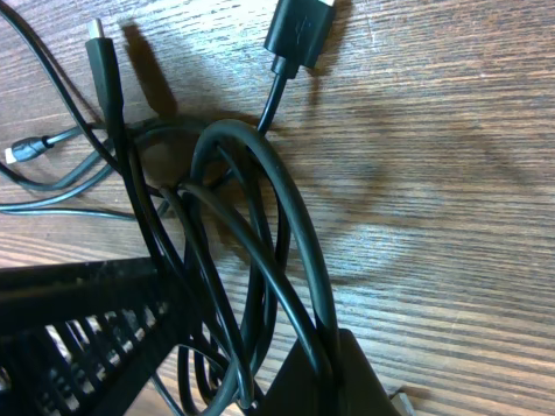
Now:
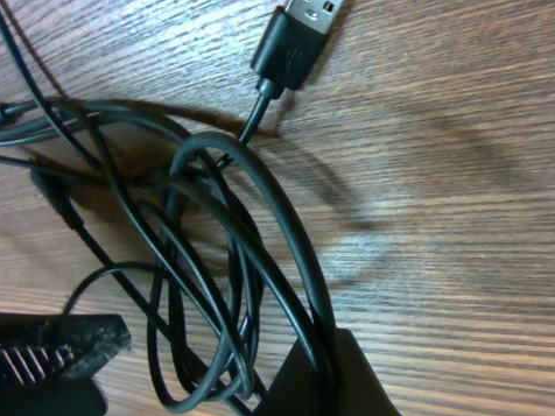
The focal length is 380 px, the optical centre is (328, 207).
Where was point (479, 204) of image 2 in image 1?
out of view
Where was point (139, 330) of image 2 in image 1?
hidden
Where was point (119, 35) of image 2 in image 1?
out of view
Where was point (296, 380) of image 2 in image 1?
on the gripper
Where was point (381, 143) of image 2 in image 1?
out of view
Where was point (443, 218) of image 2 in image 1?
out of view
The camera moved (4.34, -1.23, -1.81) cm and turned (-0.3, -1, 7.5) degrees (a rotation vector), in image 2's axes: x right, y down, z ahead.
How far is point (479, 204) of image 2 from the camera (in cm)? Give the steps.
Match in image 1: out of view, so can't triangulate
Estimated depth ≈ 10.7 cm
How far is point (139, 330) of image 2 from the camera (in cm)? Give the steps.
Match in image 1: hidden, so can't triangulate
Estimated depth ≈ 22.0 cm
